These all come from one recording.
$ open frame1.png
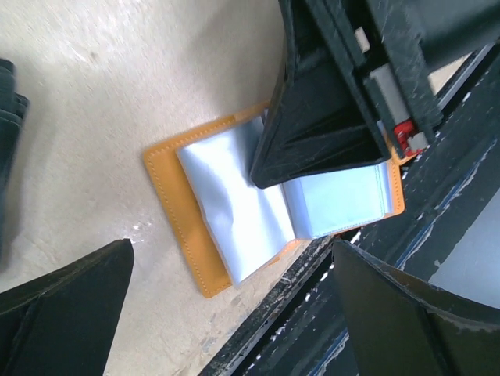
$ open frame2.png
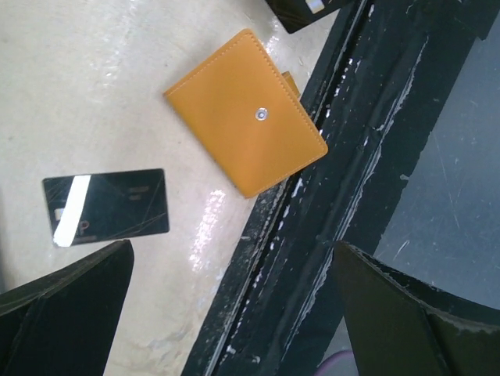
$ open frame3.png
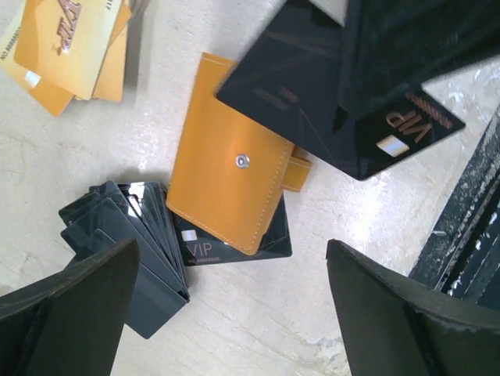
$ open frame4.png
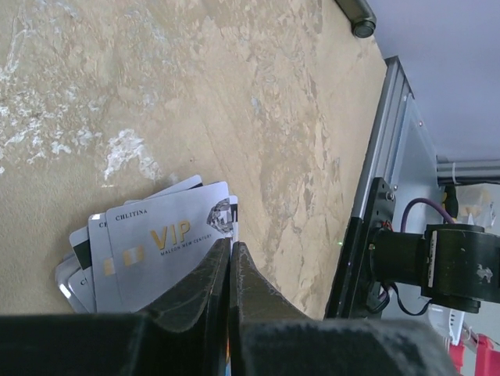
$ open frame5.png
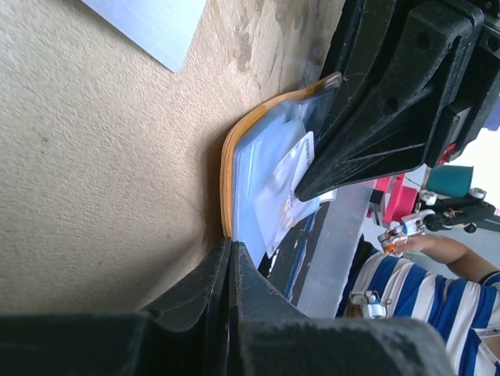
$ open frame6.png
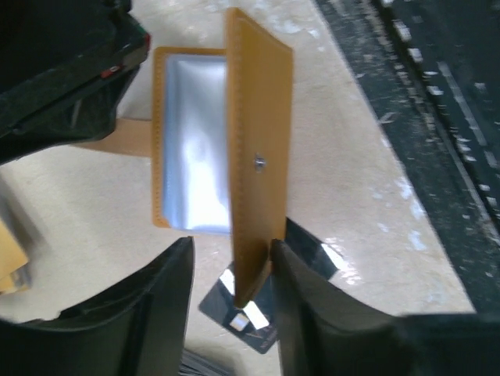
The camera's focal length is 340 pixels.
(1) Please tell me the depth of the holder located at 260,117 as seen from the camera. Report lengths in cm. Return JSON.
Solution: {"result_cm": 13.9}
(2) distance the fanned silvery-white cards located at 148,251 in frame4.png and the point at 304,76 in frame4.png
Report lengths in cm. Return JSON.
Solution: {"result_cm": 24.1}
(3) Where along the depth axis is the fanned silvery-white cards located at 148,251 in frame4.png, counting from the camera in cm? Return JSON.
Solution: {"result_cm": 18.2}
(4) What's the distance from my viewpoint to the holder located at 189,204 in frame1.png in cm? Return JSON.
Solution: {"result_cm": 20.1}
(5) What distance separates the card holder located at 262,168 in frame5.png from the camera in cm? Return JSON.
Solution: {"result_cm": 16.0}
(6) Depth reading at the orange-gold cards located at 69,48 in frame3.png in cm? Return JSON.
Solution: {"result_cm": 20.2}
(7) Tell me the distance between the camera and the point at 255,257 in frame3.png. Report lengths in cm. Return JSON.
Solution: {"result_cm": 25.3}
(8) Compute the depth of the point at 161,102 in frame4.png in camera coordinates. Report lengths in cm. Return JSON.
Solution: {"result_cm": 21.7}
